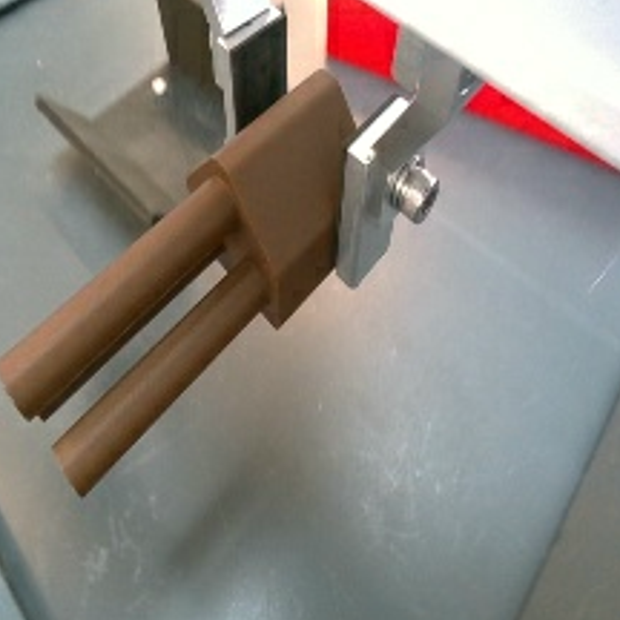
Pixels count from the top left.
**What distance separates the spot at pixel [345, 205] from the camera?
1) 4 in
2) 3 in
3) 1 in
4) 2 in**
1) 4 in

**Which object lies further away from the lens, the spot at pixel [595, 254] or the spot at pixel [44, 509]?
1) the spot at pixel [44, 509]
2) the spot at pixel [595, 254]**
2) the spot at pixel [595, 254]

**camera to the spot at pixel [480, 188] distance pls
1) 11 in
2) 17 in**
1) 11 in

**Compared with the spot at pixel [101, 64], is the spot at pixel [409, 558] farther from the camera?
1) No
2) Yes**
1) No

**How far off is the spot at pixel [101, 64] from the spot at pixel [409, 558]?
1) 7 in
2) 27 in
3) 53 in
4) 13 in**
4) 13 in

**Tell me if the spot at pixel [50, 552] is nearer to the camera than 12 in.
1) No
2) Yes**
2) Yes

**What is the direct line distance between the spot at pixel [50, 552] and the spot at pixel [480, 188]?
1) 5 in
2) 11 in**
2) 11 in

